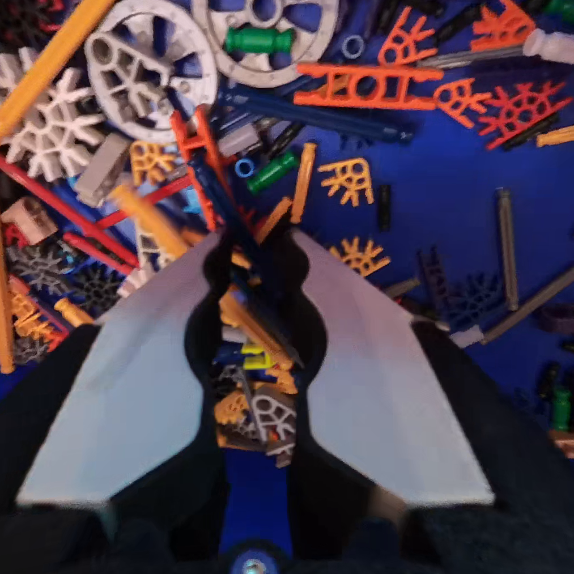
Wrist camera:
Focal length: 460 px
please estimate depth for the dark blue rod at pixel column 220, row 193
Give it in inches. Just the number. 5.3
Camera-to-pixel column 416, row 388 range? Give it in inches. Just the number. 3.2
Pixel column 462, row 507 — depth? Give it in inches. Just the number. 2.5
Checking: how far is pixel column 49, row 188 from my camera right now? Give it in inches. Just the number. 5.9
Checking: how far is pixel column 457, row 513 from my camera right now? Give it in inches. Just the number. 2.5
